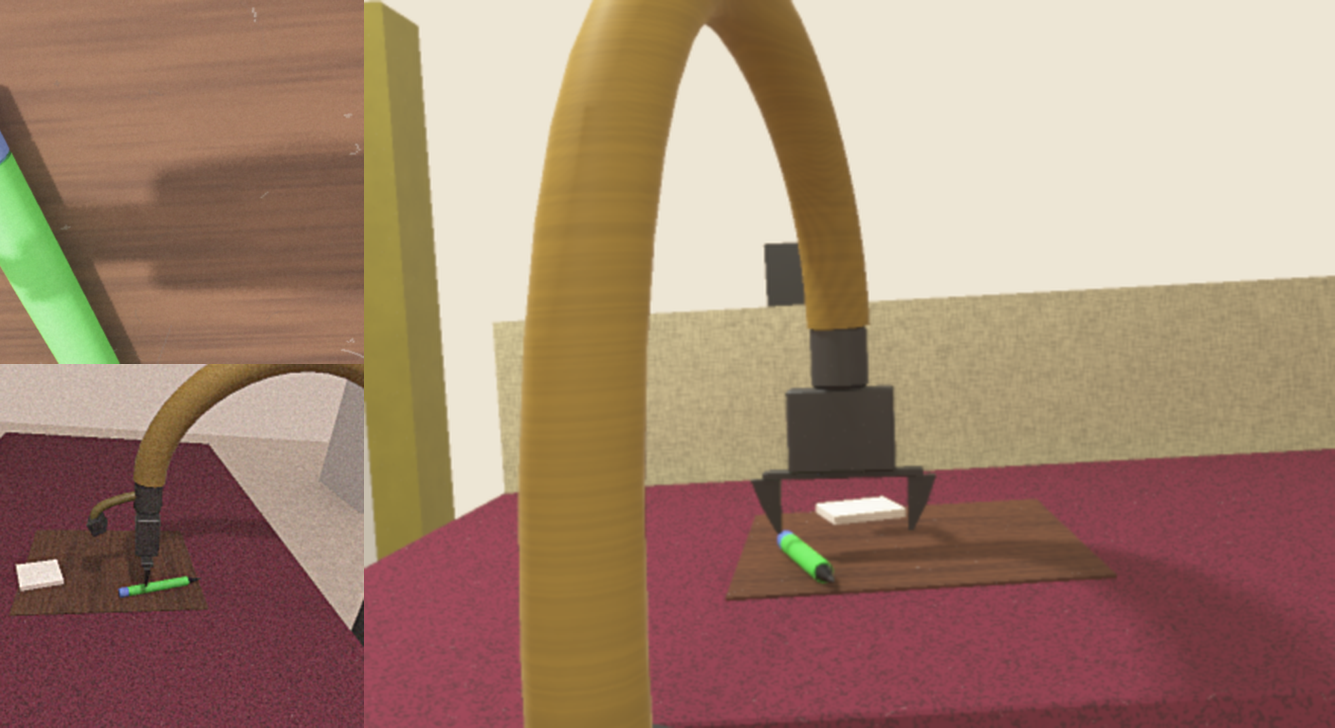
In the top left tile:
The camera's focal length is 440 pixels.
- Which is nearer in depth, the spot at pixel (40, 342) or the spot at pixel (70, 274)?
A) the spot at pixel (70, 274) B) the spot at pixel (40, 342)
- A)
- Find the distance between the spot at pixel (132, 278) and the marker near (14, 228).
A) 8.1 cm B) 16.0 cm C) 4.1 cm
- C)
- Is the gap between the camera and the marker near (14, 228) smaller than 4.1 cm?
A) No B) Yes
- A)
